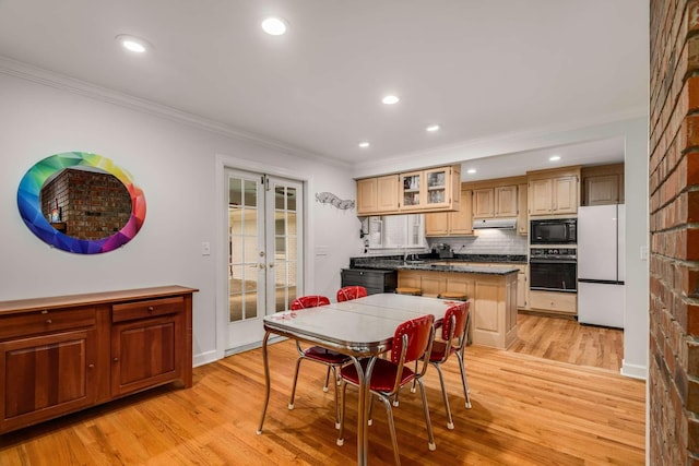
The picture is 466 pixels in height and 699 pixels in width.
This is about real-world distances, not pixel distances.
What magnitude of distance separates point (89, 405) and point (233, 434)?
1088 millimetres

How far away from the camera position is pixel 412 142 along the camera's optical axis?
13.7 feet

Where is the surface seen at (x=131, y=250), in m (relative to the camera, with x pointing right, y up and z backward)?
(-1.91, -0.15, -2.90)

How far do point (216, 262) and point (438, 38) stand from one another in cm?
287

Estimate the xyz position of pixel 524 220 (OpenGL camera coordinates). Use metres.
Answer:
(3.14, 0.22, -5.94)

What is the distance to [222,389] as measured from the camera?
2855 mm

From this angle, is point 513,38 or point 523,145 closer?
point 513,38

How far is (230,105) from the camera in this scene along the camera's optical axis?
3055 millimetres

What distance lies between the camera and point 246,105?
10.0 feet

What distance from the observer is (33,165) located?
2434 mm

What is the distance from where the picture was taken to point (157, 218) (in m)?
3.08

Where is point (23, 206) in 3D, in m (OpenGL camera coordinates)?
(-2.34, 0.19, -2.38)

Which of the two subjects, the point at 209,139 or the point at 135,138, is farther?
the point at 209,139

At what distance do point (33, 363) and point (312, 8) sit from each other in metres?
2.77

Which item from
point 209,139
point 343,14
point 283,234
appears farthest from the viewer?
point 283,234

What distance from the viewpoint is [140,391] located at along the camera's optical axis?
2.61 metres

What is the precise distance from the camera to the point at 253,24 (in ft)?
6.28

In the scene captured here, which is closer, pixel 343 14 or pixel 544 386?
pixel 343 14

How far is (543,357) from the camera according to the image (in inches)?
142

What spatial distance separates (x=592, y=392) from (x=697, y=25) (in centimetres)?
309

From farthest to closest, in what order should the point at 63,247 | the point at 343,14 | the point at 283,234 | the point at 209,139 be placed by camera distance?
the point at 283,234 → the point at 209,139 → the point at 63,247 → the point at 343,14

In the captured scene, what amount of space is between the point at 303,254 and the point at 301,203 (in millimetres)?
709

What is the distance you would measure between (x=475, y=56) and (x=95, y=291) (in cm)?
339
